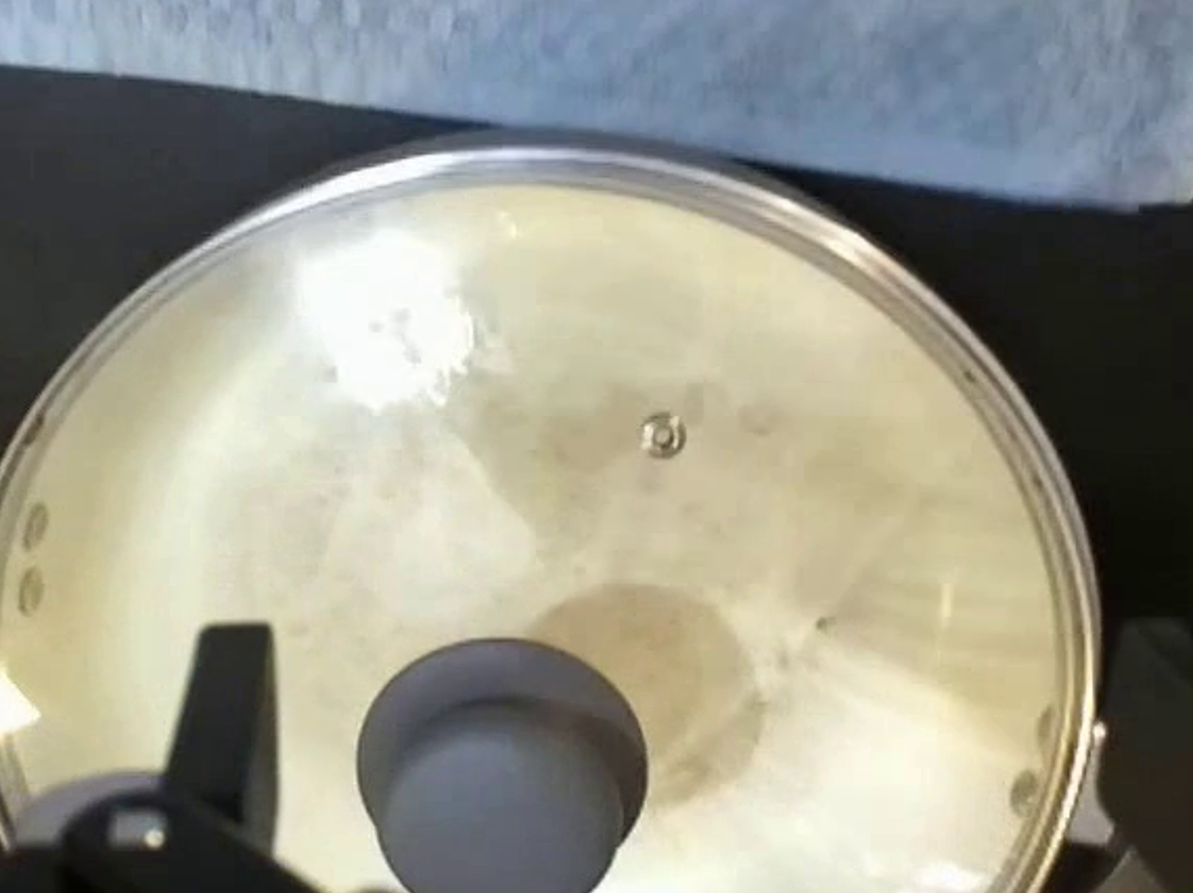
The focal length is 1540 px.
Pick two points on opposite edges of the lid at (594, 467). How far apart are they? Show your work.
Actual span: about 15.2 cm
Edges: (468, 836), (696, 169)
Apparent span = sqrt((696 - 468)^2 + (836 - 169)^2) = 705 px
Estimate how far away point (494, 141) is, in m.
0.350
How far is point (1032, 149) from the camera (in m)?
0.372
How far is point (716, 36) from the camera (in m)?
0.370
